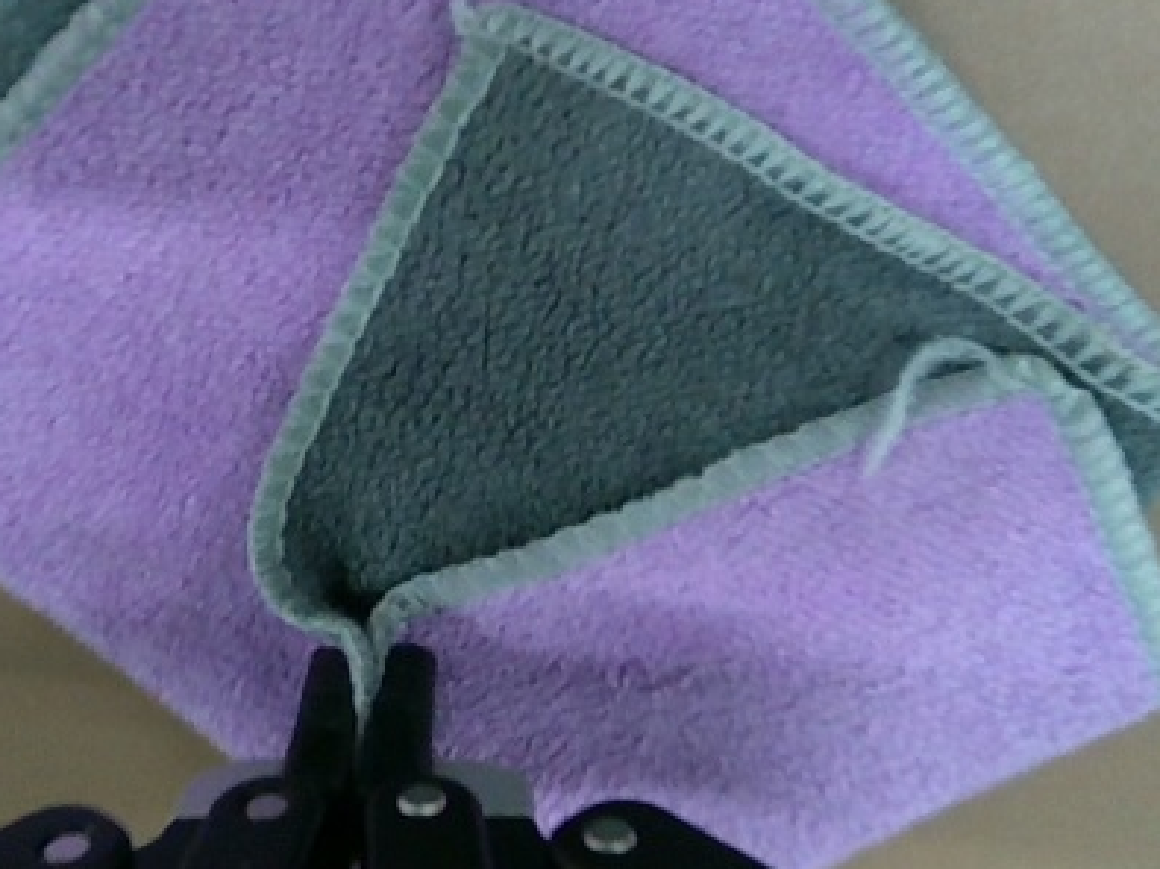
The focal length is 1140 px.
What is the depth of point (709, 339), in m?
0.144
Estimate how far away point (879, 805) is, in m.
0.161
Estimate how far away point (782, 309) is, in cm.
14.3
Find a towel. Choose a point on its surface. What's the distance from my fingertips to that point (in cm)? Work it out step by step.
Where the fingertips would meet: pixel (375, 706), depth ≈ 16.4 cm
Towel: pixel (151, 318), depth ≈ 15.3 cm
Ahead = object depth − fingertip depth = 15.3 − 16.4 = -1.1 cm
Right of the fingertips ≈ -3.0 cm
Down from the fingertips ≈ -5.6 cm
Straight-line distance = √(ahead² + right² + down²) = √((-1.1)² + (-3.0)² + (-5.6)²) = 6.4 cm
